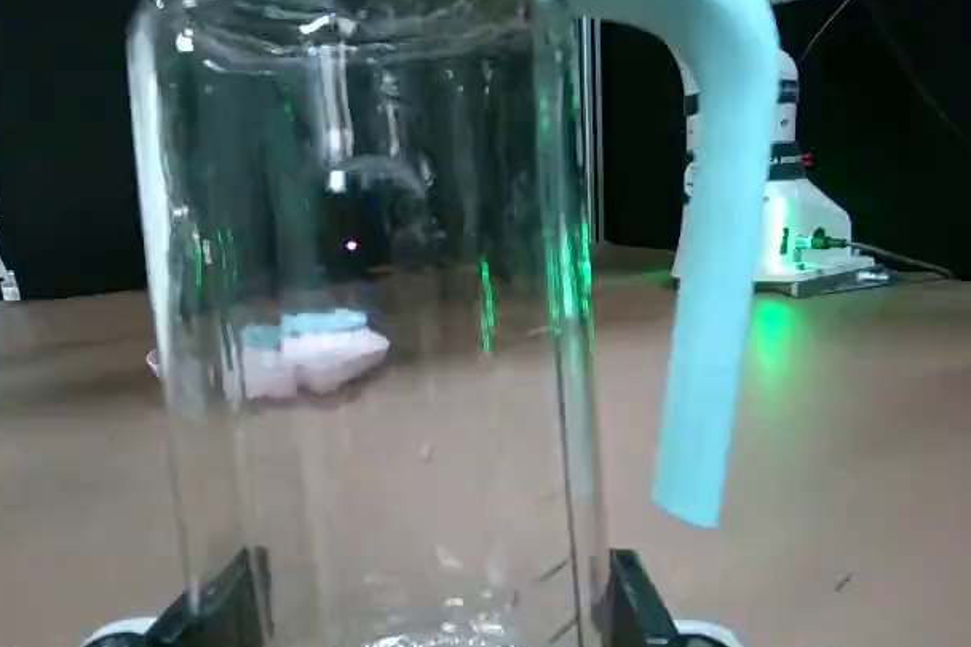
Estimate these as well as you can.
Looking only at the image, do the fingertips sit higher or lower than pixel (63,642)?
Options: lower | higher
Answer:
higher
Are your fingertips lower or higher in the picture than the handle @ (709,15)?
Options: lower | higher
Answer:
lower
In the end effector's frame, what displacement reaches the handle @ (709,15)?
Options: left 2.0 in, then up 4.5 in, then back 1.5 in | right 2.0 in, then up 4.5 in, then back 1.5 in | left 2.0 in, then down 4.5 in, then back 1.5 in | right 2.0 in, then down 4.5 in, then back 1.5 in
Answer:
right 2.0 in, then up 4.5 in, then back 1.5 in
